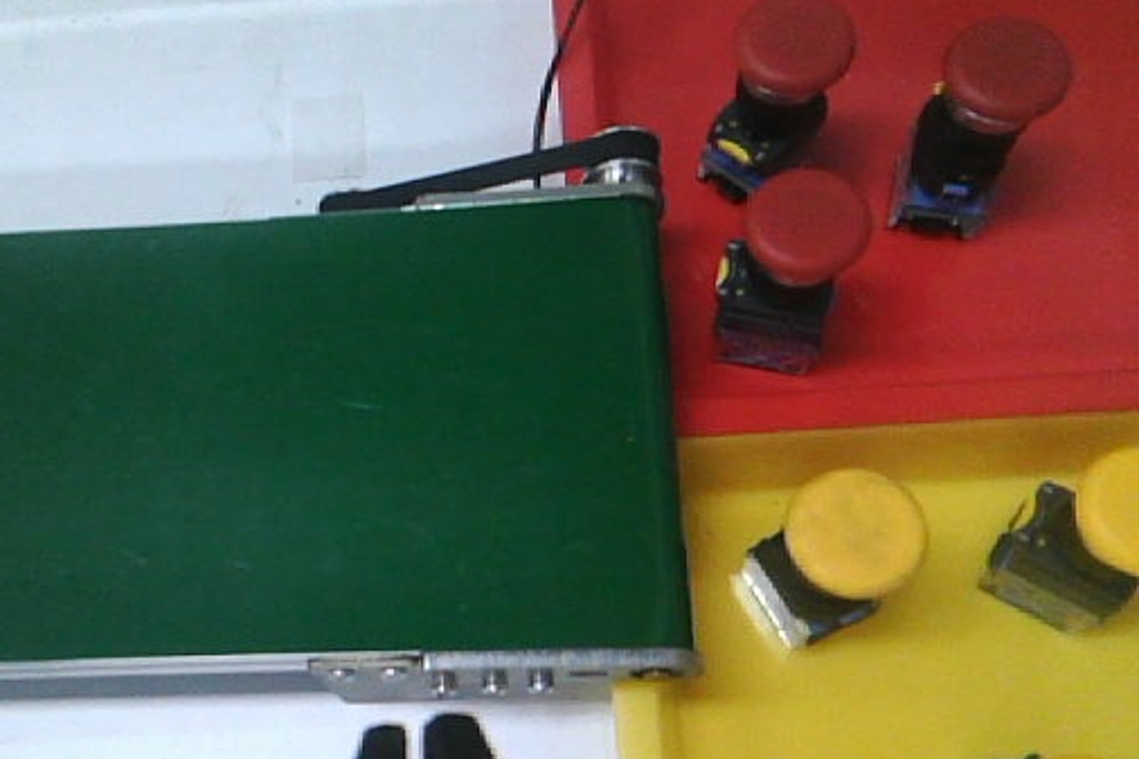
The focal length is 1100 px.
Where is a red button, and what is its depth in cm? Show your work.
Position in the image: (806, 226)
Endpoints: (761, 262), (852, 189)
Size in the image = sqrt((852 - 761)^2 + (262 - 189)^2) = 117 px
True size: about 3.6 cm
Distance = focal length * true size / size in the image = 1100 * 3.6 / 117 = 33.8 cm
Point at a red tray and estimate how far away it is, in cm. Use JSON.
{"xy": [1016, 318], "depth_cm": 39.9}
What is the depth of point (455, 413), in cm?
34.1
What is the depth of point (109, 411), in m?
0.354
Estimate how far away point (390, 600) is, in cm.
32.4
